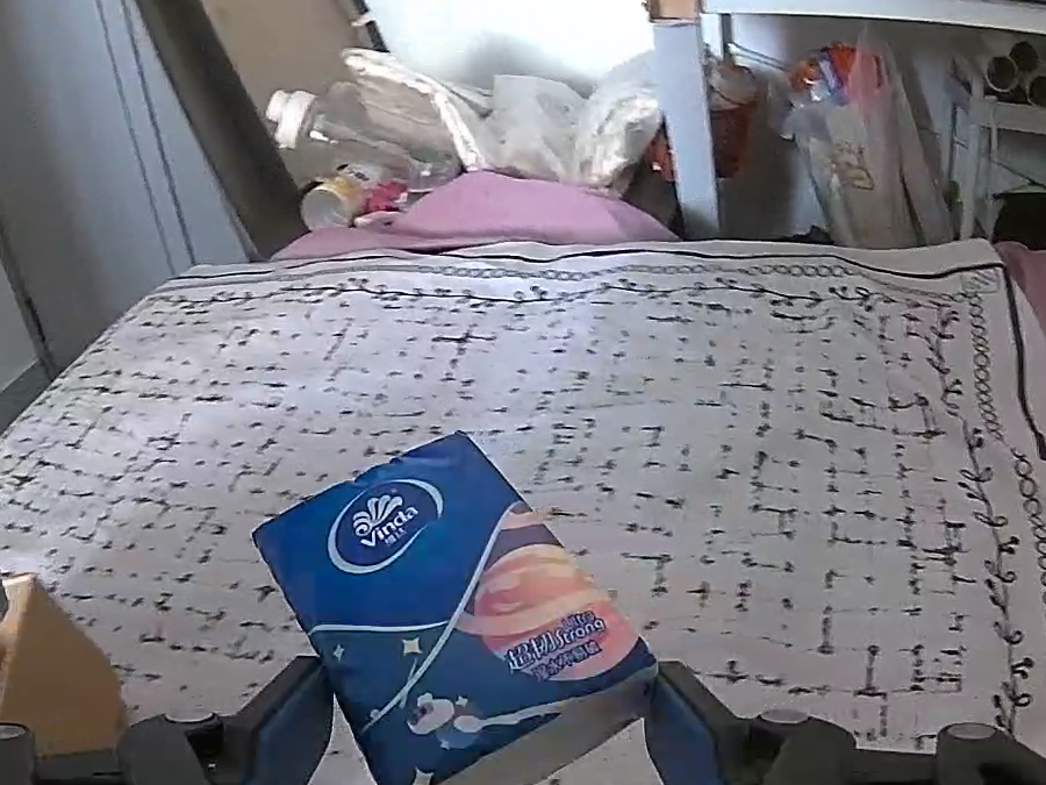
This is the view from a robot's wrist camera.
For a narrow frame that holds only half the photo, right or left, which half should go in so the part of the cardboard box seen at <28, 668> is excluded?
right
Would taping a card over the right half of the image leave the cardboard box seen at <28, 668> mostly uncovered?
yes
